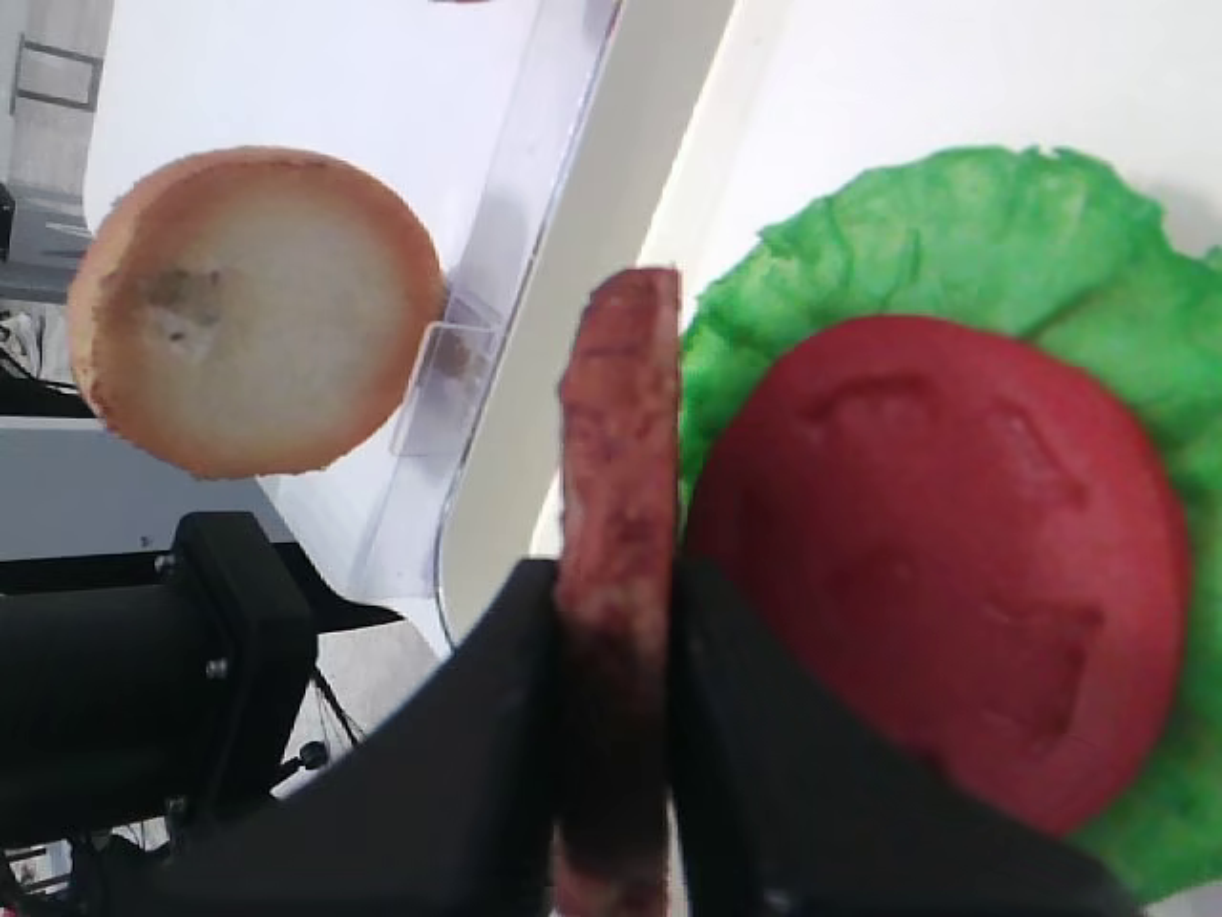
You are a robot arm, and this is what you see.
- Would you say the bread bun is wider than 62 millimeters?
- yes
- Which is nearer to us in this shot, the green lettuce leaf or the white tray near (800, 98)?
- the green lettuce leaf
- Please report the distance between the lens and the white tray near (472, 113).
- about 286 millimeters
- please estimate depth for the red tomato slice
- about 135 millimeters
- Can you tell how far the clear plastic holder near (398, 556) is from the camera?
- about 318 millimeters
